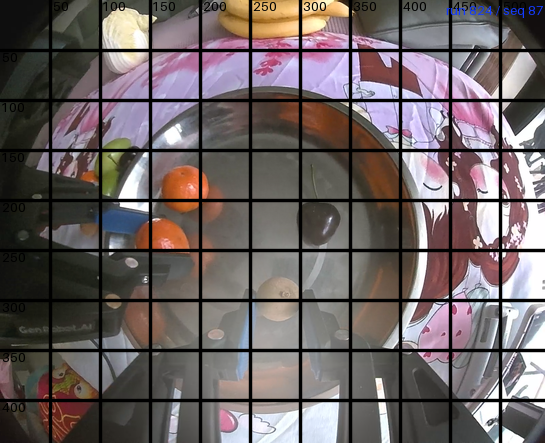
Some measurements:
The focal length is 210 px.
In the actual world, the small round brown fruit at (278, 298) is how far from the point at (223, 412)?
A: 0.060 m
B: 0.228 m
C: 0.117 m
C
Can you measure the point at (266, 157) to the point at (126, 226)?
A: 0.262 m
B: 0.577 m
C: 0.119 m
C
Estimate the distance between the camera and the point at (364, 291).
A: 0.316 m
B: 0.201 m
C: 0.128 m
C
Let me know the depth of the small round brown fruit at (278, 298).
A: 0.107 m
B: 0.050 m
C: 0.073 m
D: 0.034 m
A
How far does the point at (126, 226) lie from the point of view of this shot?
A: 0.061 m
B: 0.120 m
B
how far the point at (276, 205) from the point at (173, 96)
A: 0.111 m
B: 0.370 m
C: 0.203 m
C
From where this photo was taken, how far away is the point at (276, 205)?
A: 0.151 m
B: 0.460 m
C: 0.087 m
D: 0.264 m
A
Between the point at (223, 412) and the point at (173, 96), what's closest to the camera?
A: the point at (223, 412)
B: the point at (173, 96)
A
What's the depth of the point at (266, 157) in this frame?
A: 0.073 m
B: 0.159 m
B
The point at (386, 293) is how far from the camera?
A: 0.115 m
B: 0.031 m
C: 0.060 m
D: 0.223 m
A
